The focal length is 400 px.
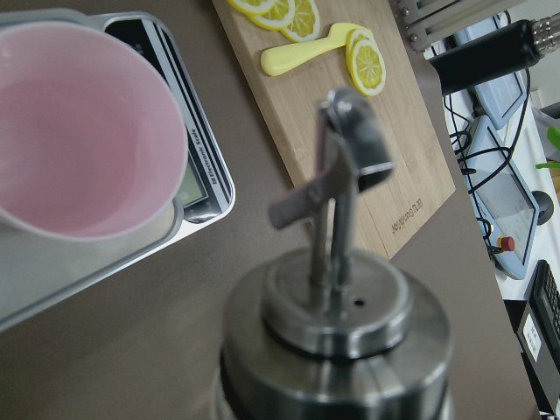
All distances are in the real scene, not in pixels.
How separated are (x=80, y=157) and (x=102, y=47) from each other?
0.067 m

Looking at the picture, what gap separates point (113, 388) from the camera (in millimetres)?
250

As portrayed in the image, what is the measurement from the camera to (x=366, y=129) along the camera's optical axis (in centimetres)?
12.7

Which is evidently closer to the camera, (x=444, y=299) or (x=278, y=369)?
(x=278, y=369)

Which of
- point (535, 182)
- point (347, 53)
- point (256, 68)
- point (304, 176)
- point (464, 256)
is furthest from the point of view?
point (535, 182)

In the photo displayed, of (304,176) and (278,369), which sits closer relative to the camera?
(278,369)

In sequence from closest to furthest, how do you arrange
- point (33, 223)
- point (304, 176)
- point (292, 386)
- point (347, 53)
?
1. point (292, 386)
2. point (33, 223)
3. point (304, 176)
4. point (347, 53)

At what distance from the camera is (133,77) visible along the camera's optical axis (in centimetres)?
15.8

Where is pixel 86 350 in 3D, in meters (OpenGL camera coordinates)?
(-0.117, -0.085, -0.243)

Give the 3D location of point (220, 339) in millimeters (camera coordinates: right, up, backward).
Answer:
(-45, -97, -301)

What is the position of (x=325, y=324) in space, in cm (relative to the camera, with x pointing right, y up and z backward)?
(1.4, -3.7, -12.8)

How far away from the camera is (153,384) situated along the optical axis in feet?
0.873

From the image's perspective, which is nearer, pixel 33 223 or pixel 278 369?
pixel 278 369

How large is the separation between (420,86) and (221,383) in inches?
18.34

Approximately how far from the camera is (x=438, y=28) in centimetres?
48.6

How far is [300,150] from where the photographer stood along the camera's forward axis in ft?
1.157

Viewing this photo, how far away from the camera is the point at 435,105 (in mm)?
529

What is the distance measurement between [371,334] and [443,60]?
2.183 ft

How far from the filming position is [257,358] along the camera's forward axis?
0.132 m

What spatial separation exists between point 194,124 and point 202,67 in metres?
0.063

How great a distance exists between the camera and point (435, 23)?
48.4 centimetres

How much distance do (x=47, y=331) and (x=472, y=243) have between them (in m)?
0.526

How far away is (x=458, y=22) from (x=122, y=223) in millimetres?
469
